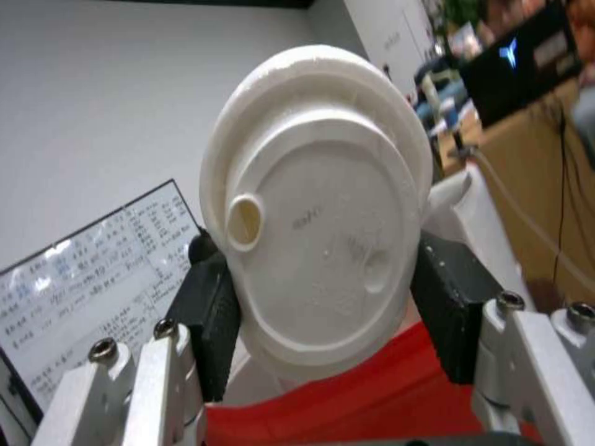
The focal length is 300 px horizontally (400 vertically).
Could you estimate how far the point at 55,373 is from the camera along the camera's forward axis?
5.853 feet
